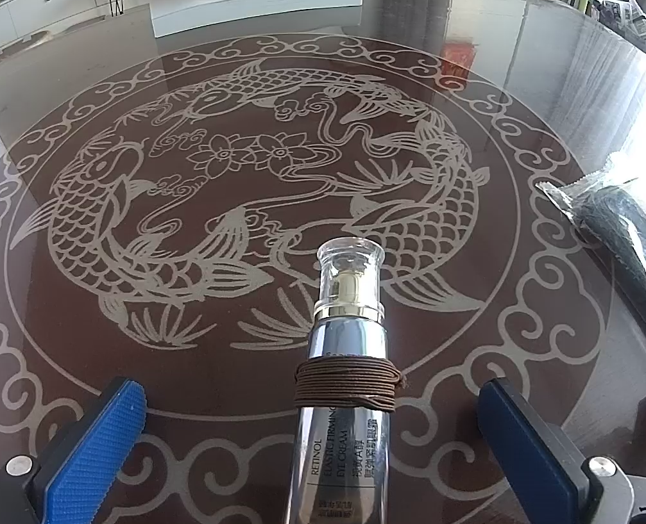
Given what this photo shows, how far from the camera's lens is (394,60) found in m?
0.27

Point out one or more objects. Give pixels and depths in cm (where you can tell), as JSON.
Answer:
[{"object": "brown hair tie", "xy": [348, 384]}, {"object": "silver eye cream tube", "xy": [340, 439], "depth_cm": 8.7}, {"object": "dark glass table", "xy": [255, 94]}]

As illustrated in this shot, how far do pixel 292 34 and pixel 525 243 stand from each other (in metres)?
0.26

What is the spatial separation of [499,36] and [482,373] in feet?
1.23

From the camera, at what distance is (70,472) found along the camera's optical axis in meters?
0.07

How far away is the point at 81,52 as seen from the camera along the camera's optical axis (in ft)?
1.01

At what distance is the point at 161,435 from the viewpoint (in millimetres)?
110

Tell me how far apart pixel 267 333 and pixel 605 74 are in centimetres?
45.2

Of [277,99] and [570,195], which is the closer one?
[570,195]

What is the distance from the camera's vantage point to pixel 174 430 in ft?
0.37

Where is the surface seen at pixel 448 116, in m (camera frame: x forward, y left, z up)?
(0.223, -0.077, 0.089)

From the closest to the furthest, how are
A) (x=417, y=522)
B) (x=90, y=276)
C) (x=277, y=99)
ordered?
(x=417, y=522), (x=90, y=276), (x=277, y=99)

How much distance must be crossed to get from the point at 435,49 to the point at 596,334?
0.26 m

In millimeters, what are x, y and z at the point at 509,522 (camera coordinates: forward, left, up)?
(95, -60, -82)

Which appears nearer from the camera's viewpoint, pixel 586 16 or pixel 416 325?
pixel 416 325

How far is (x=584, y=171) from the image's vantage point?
0.661 feet

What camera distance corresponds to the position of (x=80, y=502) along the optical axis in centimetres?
6.7

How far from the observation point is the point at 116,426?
0.304ft
